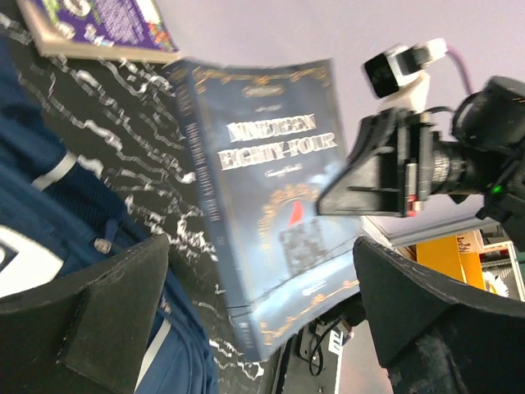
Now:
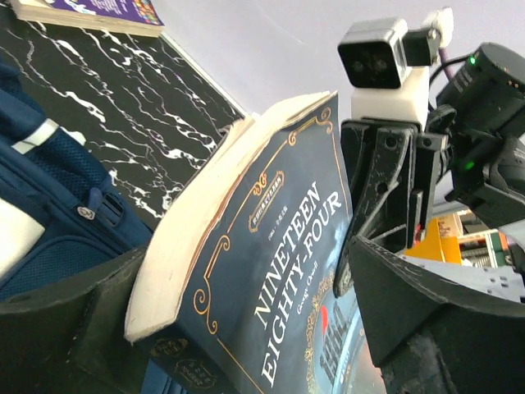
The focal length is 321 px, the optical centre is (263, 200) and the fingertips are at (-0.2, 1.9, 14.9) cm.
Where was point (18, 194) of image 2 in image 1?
[38, 231]
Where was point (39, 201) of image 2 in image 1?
[58, 237]
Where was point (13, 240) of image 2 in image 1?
[35, 274]
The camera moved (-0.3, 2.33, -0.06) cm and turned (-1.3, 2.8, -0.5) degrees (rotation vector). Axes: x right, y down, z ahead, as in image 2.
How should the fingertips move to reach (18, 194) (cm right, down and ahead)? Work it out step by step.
Same point in image 1: (38, 231)
Lens distortion: small
With the camera's turn undone = (38, 231) rotated by (1.3, -2.8, 0.5) degrees = (14, 223)
Disparity in y = 223 - 194 = 29 px
Pixels from centre = 223 - 200 = 23 px
Depth = (focal length * move down - pixels from centre * move ahead) / disparity = (321 * 2.33 - 23 * (-0.06)) / 29 = (747.93 - (-1.38)) / 29 = 749.31 / 29 = 25.8 cm
Right of the camera ~ -20.0 cm
Down from the camera ~ -0.5 cm
From the fingertips = (right, down, depth) - fingertips = (-20.0, -0.5, 25.8) - (-0.2, 1.9, 14.9) = (-19.8, -2.4, 10.9) cm
Would the fingertips close on that exact spot? no
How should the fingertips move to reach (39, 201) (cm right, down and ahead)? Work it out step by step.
Same point in image 1: (58, 237)
Lens distortion: small
With the camera's turn undone = (58, 237) rotated by (1.3, -2.8, 0.5) degrees = (35, 229)
Disparity in y = 229 - 201 = 28 px
Pixels from centre = 229 - 200 = 29 px
Depth = (focal length * move down - pixels from centre * move ahead) / disparity = (321 * 2.33 - 29 * (-0.06)) / 28 = (747.93 - (-1.74)) / 28 = 749.67 / 28 = 26.8 cm
Right of the camera ~ -19.0 cm
Down from the camera ~ 0.1 cm
From the fingertips = (right, down, depth) - fingertips = (-19.0, 0.1, 26.8) - (-0.2, 1.9, 14.9) = (-18.8, -1.8, 11.9) cm
Would the fingertips close on that exact spot? no
